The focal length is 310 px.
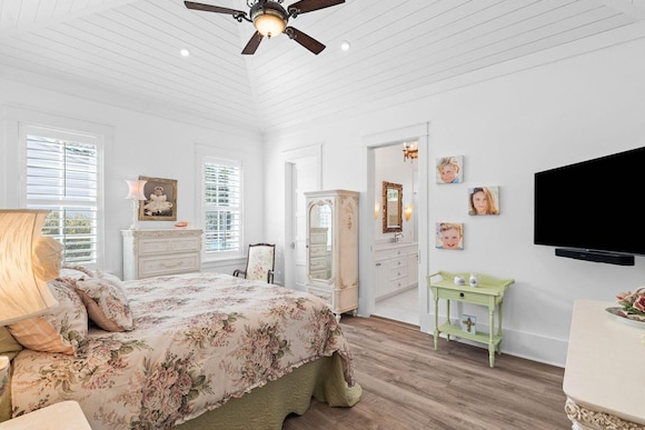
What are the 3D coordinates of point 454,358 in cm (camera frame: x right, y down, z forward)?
(132, 144, 311)

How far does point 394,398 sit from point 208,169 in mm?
4139

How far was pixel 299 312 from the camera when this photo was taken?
220cm

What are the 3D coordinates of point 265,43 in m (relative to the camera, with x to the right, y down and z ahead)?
(-0.70, -2.09, 3.91)

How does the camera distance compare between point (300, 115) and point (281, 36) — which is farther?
point (300, 115)

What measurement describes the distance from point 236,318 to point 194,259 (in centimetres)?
268

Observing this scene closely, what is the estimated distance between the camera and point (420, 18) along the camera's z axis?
3.09 metres

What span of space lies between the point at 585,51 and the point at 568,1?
0.50 meters

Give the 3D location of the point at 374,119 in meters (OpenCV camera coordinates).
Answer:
(0.71, -1.31, 4.36)

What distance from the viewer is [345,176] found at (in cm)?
472

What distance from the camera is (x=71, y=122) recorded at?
369 centimetres

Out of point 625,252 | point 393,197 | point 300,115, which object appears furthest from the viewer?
point 393,197

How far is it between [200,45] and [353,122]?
7.10ft

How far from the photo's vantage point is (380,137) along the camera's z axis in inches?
168

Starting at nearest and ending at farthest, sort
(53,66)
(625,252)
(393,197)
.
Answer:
(625,252) < (53,66) < (393,197)

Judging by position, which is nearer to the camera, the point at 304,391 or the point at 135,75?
the point at 304,391

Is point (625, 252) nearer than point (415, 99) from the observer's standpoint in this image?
Yes

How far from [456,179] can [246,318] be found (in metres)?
2.80

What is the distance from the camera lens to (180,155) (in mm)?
4638

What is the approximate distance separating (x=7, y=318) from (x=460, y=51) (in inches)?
154

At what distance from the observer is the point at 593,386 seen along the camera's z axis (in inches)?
40.1

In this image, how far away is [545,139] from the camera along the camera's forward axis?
3068 mm

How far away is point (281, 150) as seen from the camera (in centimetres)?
553
